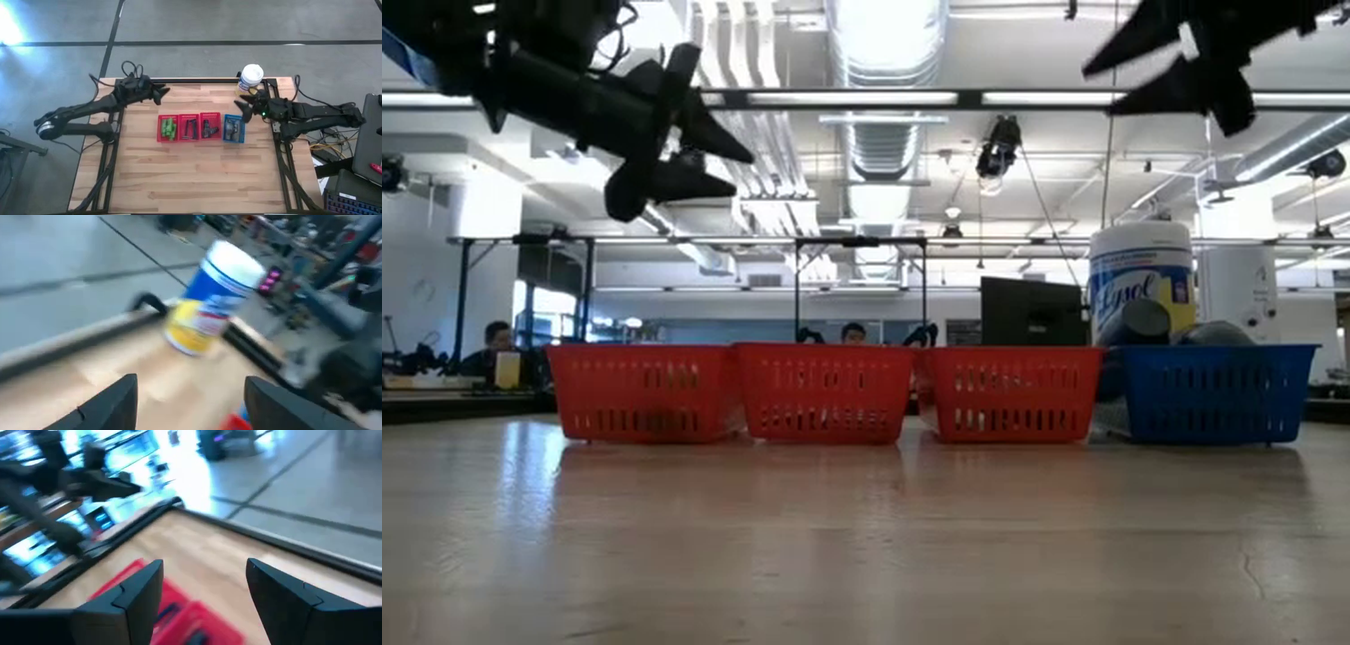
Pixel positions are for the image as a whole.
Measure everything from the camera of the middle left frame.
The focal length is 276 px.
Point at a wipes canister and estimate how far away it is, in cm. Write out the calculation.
Position in the image: (211, 298)
Edges: (178, 349), (243, 251)
Apparent size = √((243 - 178)² + (349 - 251)²) = 118 px
Actual size ≈ 22.0 cm
Depth = focal length · actual size / apparent size = 276 · 22.0 / 118 = 51.5 cm
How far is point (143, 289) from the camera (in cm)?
257.4
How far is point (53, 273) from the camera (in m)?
2.112
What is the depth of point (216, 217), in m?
4.608
